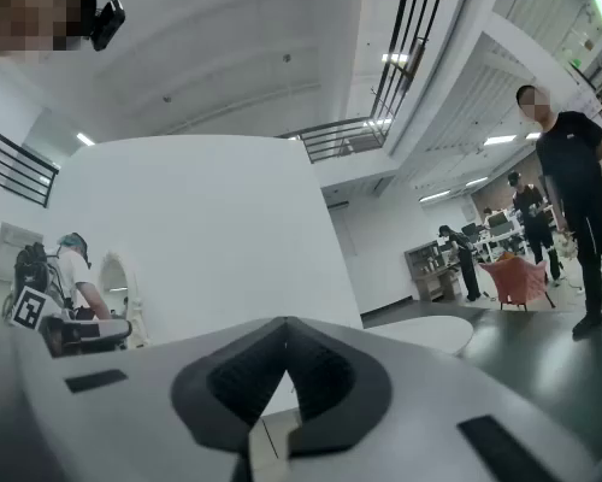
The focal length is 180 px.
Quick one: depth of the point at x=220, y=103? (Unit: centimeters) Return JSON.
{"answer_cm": 409.5}

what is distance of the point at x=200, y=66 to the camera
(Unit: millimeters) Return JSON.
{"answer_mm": 2891}

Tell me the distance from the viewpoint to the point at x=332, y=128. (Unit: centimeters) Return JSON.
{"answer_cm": 347.9}

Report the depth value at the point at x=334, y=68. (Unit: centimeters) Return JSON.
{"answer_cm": 338.2}

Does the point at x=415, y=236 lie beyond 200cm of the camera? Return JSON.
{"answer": true}

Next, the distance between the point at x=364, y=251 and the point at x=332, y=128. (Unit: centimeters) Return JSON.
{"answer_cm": 274.2}

